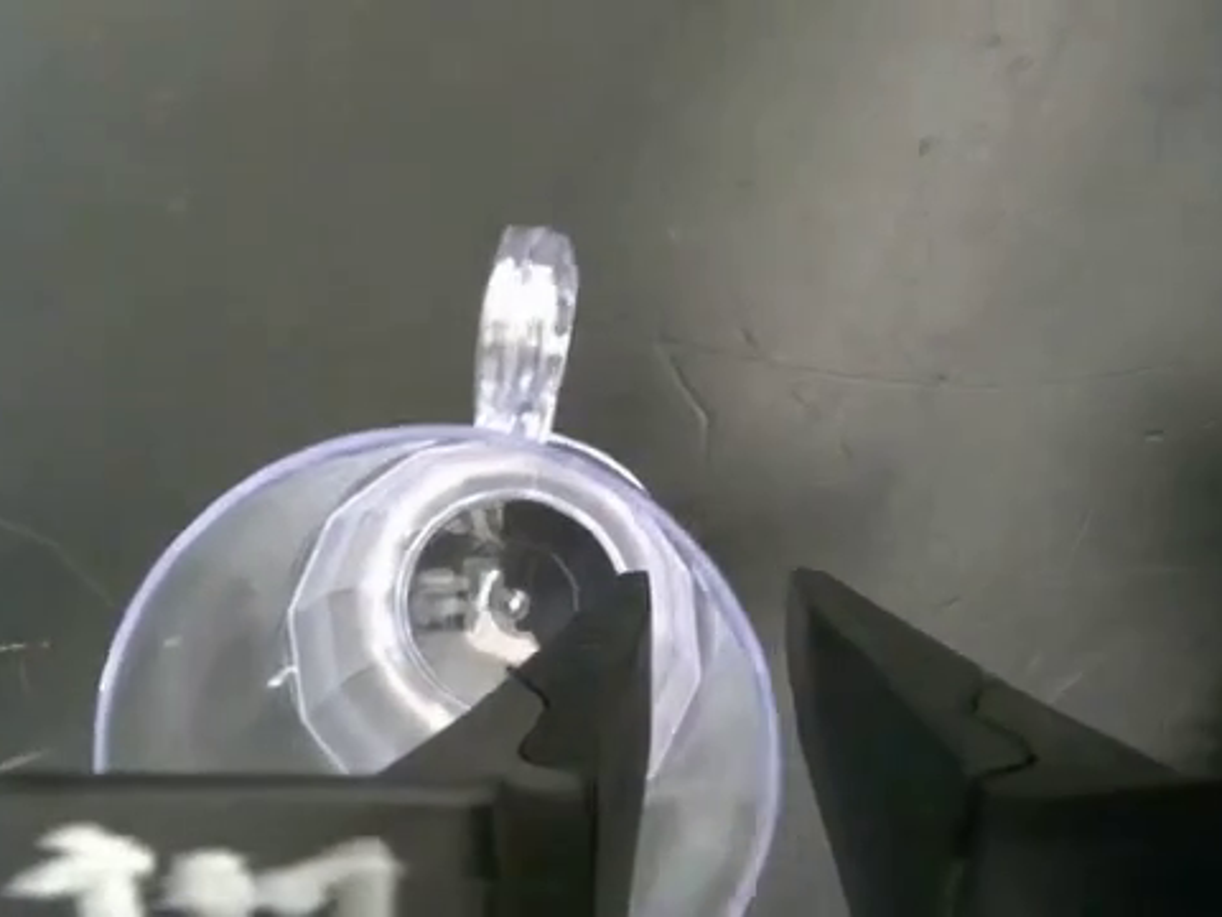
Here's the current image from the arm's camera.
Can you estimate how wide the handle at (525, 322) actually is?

0.8 in

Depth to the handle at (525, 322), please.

6.7 in

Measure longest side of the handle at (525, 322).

1.7 in

